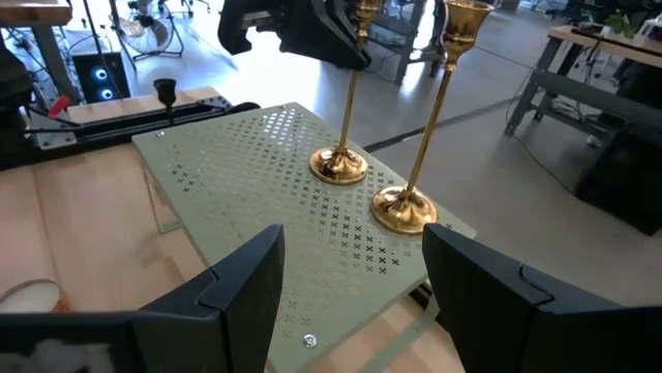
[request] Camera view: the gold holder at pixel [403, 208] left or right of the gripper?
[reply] Right
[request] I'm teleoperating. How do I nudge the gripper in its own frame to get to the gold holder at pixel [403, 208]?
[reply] 6.1 cm right, 8.1 cm down, 20.2 cm forward
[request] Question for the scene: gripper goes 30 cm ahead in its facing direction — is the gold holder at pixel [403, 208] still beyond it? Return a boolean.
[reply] False
